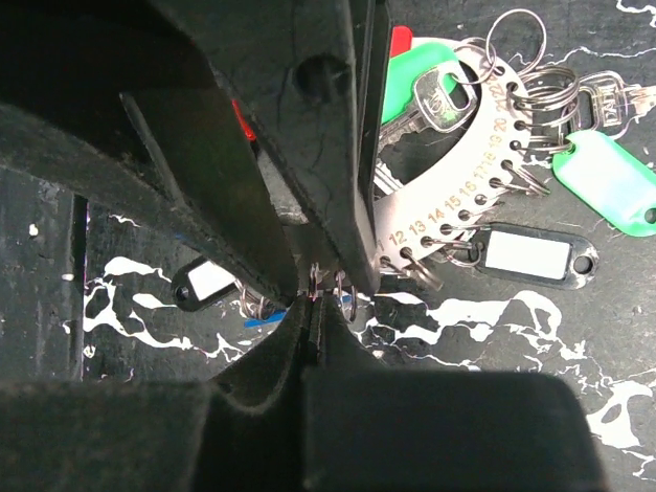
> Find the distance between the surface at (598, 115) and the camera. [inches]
6.6
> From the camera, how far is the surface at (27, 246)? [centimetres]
23.0
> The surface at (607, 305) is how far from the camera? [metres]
0.171
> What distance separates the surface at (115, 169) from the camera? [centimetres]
7.8
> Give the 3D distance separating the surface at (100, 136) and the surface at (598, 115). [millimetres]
170
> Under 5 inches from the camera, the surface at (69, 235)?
No.
